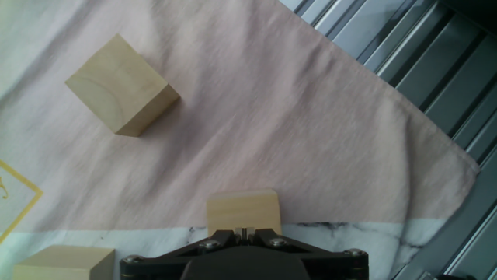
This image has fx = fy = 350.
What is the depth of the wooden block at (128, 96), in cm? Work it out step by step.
Real size ≈ 7.3 cm
Opposite edges: (90, 57), (152, 120)
Size in the image = √((152 - 90)² + (120 - 57)²) = 88 px
Depth = focal length · real size / size in the image = 350 · 7.3 / 88 = 29.0 cm
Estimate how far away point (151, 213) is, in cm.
34.0
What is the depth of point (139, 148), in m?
0.343
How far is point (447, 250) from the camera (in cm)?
35.4
